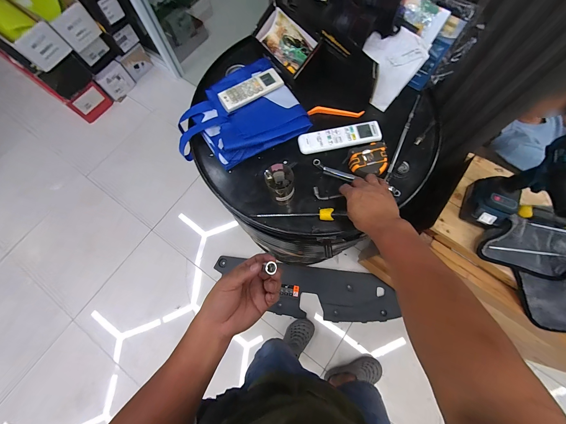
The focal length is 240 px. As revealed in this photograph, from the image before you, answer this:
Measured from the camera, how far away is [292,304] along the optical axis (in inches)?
50.12

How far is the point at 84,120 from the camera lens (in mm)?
1632

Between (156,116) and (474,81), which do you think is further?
(156,116)

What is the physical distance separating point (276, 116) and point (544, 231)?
706 mm

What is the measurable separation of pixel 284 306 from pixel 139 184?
122.6cm

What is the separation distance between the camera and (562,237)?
577 mm

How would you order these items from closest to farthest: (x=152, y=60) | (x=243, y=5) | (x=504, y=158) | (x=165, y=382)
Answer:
1. (x=165, y=382)
2. (x=504, y=158)
3. (x=152, y=60)
4. (x=243, y=5)

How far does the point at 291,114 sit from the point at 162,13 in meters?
1.850

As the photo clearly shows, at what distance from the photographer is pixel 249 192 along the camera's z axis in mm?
534

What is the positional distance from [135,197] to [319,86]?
145.3 cm

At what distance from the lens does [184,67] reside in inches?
70.97

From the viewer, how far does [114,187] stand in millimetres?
1543

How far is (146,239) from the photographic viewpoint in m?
1.443

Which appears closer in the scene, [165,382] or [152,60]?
[165,382]

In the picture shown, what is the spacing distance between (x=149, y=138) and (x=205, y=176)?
56.18 inches

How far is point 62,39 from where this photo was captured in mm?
1265

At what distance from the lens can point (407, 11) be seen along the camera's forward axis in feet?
1.578

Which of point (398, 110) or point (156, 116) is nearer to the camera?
point (398, 110)

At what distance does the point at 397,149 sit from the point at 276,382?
1.901 ft

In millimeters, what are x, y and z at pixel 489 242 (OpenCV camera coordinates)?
(493, 73, 572)

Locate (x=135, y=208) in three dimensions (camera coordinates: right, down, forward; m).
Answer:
(-0.965, -0.021, 1.567)

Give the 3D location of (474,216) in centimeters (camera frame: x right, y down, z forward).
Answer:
(46.3, 1.1, 58.0)

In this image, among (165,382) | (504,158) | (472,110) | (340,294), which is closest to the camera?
(165,382)
